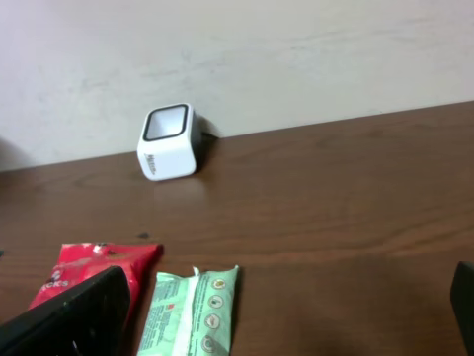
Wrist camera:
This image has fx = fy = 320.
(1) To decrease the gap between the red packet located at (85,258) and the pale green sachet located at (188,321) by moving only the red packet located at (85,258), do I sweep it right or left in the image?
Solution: right
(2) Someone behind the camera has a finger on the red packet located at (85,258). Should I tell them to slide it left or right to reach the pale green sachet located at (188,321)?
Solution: right
